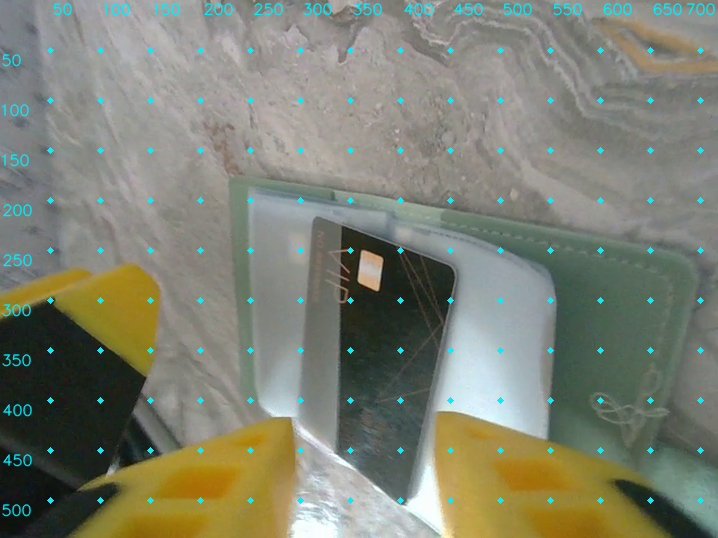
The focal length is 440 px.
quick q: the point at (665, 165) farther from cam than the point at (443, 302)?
no
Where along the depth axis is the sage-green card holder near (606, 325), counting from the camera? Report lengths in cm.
9.8 cm
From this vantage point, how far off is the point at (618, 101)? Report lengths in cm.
8.9 cm
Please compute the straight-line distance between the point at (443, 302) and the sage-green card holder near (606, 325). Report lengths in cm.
4.1 cm
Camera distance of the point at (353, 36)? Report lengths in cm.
13.5 cm
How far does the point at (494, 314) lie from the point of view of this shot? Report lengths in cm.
11.3 cm
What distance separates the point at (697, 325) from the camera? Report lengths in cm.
8.6 cm
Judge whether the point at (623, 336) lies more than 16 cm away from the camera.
no
